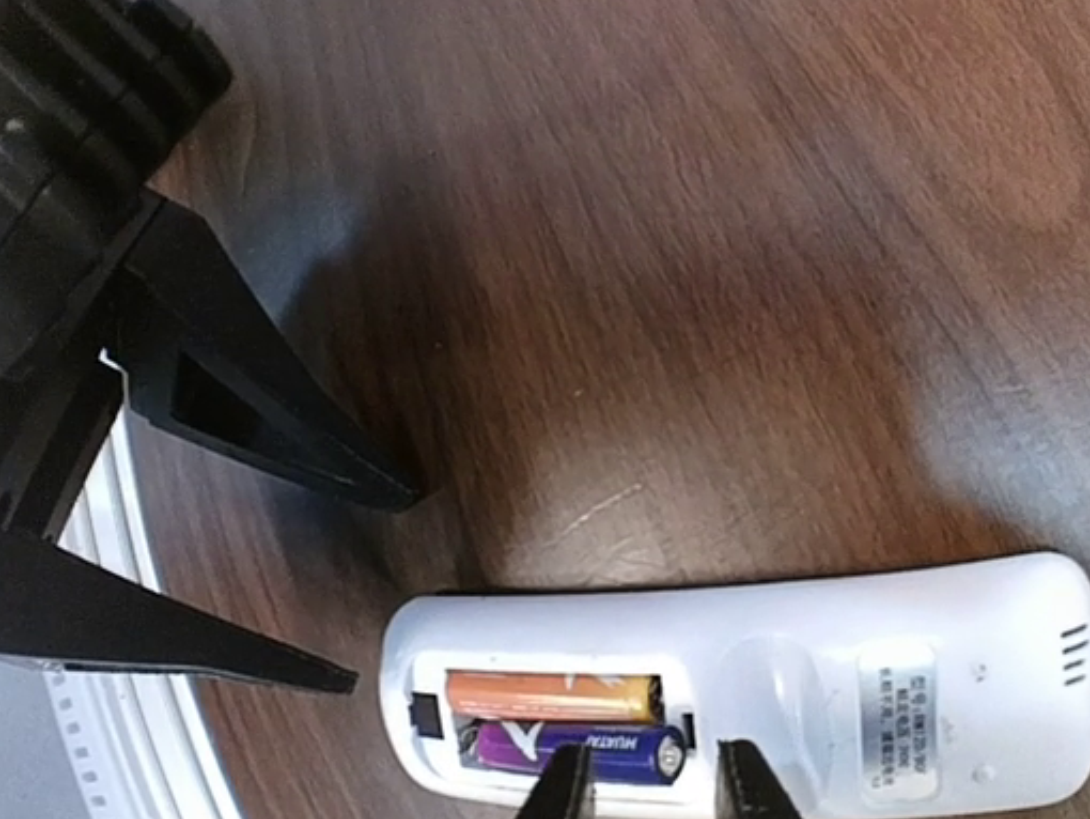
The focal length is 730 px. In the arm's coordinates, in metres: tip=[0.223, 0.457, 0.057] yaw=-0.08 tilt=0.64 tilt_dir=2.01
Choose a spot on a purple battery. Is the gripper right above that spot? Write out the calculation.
Purple battery: at (644, 755)
Where the gripper would land: (699, 729)
Gap right in the image ≈ -0.010 m
Gap up in the image ≈ -0.006 m
Image right, in the arm's axes = (cos(yaw), sin(yaw)) = (cos(-0.08), sin(-0.08)) = (0.997, -0.080)
Image up, in the arm's axes = (-sin(yaw), cos(yaw)) = (0.080, 0.997)
Move = gap right × image right + gap up × image up = -0.010 × (0.997, -0.080) + (-0.006) × (0.080, 0.997) = (-0.010, -0.005) m
Goal = tip + move = (0.223, 0.457) + (-0.010, -0.005) = (0.213, 0.452) m
Length of the move = √((-0.010)² + (-0.005)²) = 0.011 m
Lined up (within 0.02 m)? 0.011 < 0.02, so yes
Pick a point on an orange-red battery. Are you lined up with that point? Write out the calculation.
Orange-red battery: at (488, 696)
Where the gripper would land: (699, 729)
Gap right in the image ≈ -0.041 m
Gap up in the image ≈ 0.002 m
Image right, in the arm's axes = (cos(yaw), sin(yaw)) = (cos(-0.08), sin(-0.08)) = (0.997, -0.080)
Image up, in the arm's axes = (-sin(yaw), cos(yaw)) = (0.080, 0.997)
Move = gap right × image right + gap up × image up = -0.041 × (0.997, -0.080) + 0.002 × (0.080, 0.997) = (-0.041, 0.005) m
Goal = tip + move = (0.223, 0.457) + (-0.041, 0.005) = (0.182, 0.462) m
Length of the move = √((-0.041)² + 0.005²) = 0.041 m
Lined up (within 0.02 m)? 0.041 ≥ 0.02, so no
